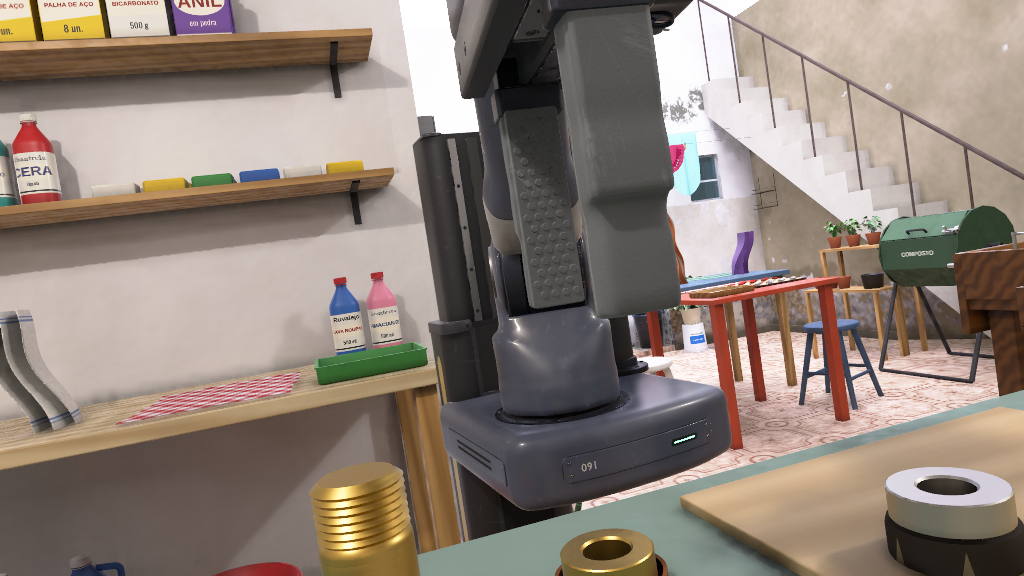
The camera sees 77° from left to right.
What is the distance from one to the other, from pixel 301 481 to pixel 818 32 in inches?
232.80

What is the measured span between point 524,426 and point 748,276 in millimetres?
3681

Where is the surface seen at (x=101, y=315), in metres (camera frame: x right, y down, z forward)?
(-1.078, 0.072, 1.699)

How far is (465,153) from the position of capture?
93.3 centimetres

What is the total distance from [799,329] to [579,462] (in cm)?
656.9

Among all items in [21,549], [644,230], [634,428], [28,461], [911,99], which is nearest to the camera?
[644,230]

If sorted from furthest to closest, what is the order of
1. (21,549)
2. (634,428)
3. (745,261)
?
(745,261), (21,549), (634,428)

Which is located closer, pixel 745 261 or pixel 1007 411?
pixel 1007 411

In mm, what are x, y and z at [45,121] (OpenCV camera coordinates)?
(-1203, -429, 1669)

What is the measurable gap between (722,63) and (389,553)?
7.474m

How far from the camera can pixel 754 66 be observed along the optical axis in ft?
21.841

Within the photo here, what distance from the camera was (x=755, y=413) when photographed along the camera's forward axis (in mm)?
3716

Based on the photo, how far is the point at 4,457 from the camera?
117.0 cm

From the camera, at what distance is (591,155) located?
15.2 cm

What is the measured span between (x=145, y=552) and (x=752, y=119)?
5.907 metres

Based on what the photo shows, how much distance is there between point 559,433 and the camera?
2.198 feet

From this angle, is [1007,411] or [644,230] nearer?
[644,230]

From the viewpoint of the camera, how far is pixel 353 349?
68.38 inches

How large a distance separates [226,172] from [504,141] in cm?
175.3

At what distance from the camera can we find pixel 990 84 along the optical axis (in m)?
4.452

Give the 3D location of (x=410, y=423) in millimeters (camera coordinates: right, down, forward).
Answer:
(-290, 387, 1849)

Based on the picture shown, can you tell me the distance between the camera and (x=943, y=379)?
380.9 centimetres

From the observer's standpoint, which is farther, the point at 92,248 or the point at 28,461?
the point at 92,248
